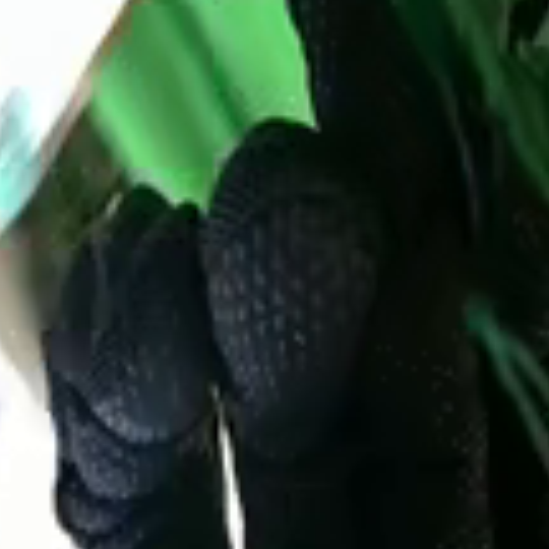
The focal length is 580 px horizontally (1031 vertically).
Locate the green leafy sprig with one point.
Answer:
(475, 12)

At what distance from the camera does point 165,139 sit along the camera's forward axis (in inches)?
55.06

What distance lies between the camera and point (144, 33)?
1362 millimetres

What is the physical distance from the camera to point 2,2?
11.09 inches

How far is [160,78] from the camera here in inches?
54.09

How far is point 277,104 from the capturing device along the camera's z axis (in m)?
1.32
